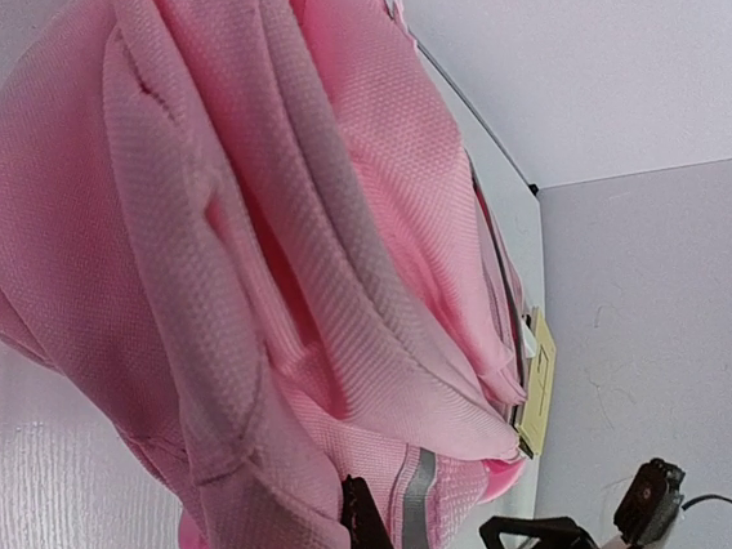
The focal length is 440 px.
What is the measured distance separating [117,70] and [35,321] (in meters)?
0.069

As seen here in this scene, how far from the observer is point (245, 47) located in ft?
0.244

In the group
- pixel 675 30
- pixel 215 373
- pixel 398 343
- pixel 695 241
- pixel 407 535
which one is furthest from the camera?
pixel 695 241

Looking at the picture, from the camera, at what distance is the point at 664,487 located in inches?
7.87

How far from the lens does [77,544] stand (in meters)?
0.154

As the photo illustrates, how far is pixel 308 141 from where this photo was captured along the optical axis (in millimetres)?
79

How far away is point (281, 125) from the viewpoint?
77mm

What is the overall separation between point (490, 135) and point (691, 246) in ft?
1.553

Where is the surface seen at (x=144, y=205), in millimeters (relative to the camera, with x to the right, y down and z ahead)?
(-38, -12, 69)

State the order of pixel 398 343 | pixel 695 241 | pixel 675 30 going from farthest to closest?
pixel 695 241 > pixel 675 30 > pixel 398 343

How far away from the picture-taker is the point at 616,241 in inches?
32.28

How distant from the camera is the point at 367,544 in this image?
6.6cm

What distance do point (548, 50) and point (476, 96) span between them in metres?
0.154

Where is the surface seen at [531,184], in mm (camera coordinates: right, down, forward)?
(377, -201, 936)

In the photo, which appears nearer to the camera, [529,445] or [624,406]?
[529,445]

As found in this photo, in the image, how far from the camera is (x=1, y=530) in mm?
125

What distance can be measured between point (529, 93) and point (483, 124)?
0.346ft

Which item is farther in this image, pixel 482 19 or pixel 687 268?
pixel 687 268

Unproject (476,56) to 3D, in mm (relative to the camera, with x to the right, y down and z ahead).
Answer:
(164, -317, 574)

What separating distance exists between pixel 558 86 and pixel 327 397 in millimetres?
693

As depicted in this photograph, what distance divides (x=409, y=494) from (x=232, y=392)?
0.272ft

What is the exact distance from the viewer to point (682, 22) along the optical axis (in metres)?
0.425

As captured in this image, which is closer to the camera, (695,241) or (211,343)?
(211,343)
